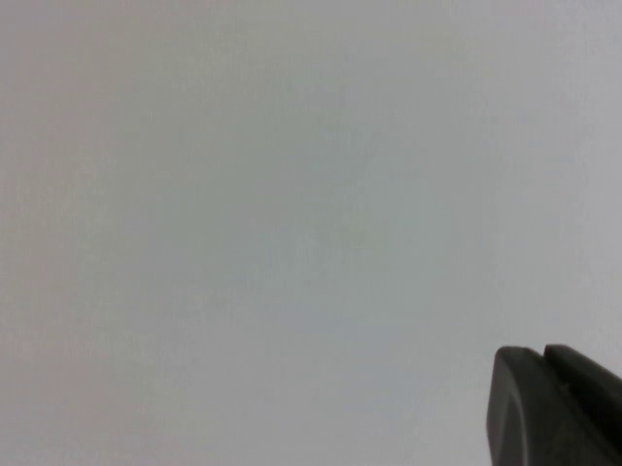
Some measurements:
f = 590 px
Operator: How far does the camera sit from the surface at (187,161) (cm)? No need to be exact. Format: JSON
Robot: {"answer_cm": 41}
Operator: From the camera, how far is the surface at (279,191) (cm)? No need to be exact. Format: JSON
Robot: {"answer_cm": 42}
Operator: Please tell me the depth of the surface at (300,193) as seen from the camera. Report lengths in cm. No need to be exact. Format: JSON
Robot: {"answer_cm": 42}
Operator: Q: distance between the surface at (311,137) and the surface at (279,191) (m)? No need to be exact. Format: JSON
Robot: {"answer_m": 0.04}
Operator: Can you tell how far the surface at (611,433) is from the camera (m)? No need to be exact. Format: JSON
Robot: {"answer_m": 0.09}
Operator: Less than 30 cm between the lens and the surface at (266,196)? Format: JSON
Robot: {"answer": false}
